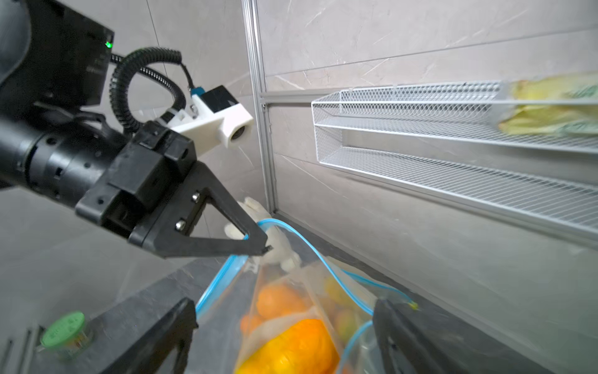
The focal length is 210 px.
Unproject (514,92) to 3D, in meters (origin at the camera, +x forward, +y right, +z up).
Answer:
(0.241, 0.262, 0.102)

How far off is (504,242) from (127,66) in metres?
0.574

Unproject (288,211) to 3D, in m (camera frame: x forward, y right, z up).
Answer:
(0.867, 0.003, -0.094)

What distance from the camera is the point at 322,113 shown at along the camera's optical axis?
0.465 meters

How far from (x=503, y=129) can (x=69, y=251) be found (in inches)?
34.63

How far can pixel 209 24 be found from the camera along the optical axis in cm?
58.6

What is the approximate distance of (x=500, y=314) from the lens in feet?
1.347

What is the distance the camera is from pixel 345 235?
2.180ft

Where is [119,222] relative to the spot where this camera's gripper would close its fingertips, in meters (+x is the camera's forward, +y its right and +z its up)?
(0.032, -0.103, 0.031)

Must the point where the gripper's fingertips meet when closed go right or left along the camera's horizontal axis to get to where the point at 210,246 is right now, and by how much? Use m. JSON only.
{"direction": "left", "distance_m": 0.056}

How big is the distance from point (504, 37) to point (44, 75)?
1.679 feet

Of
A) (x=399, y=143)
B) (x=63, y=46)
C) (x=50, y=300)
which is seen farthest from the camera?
(x=50, y=300)

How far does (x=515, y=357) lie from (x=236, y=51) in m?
0.927

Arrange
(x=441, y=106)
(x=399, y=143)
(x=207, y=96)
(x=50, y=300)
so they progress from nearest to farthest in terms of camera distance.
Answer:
(x=207, y=96)
(x=441, y=106)
(x=399, y=143)
(x=50, y=300)

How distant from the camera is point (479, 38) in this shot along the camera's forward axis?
1.058ft

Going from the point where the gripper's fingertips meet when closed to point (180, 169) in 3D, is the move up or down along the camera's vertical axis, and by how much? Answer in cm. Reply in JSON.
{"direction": "up", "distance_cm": 6.2}

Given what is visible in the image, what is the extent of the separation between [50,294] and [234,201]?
68.6cm

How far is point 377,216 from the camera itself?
1.826 ft

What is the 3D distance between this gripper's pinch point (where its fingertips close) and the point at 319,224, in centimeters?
66.4

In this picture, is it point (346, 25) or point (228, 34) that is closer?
point (346, 25)

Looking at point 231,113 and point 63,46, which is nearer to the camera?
point 63,46

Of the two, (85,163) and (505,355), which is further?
(505,355)

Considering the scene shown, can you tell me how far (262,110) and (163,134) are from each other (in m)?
0.657

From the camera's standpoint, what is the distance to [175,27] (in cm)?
53.9

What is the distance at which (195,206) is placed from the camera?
0.155 meters

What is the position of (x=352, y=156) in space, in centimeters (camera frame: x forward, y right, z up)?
(47.8, 14.7, 6.6)

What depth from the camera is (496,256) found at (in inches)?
15.23
